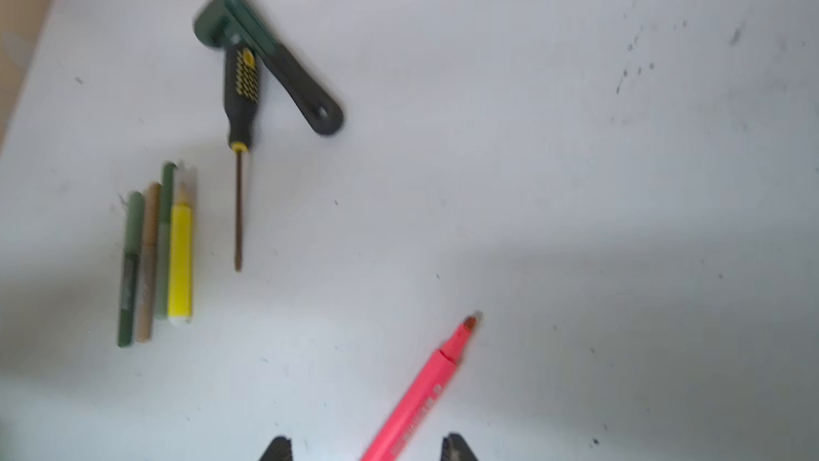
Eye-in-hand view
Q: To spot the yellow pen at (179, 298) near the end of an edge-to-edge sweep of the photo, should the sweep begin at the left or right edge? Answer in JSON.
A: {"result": "right"}
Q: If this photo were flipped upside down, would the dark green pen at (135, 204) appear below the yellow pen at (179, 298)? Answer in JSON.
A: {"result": "yes"}
